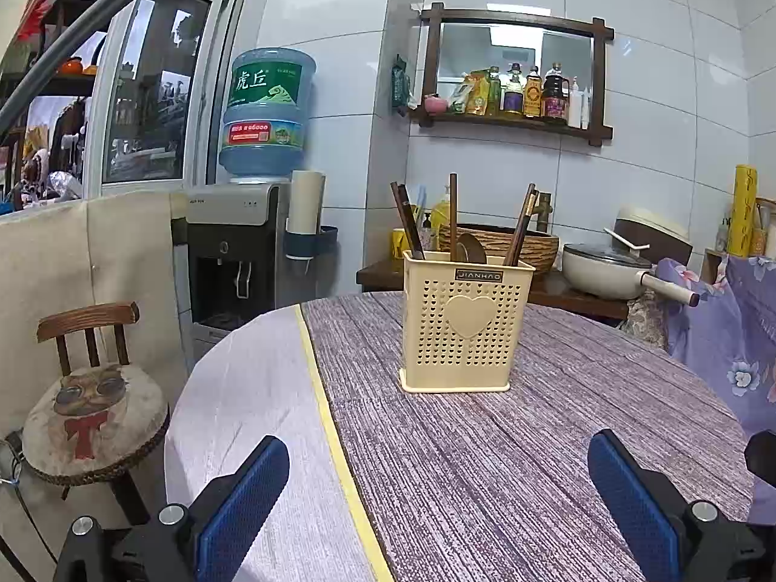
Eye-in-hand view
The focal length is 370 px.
Which one is farther, camera-wise: the dark spoon at (x=470, y=248) or the round table at (x=496, y=498)?
the dark spoon
Tell me if the cream perforated utensil holder at (x=466, y=325) is wider than 0.1 m. (yes/no)
yes
How far from the dark spoon at (x=470, y=248) is the round table at (x=496, y=498) in m?
0.278 m
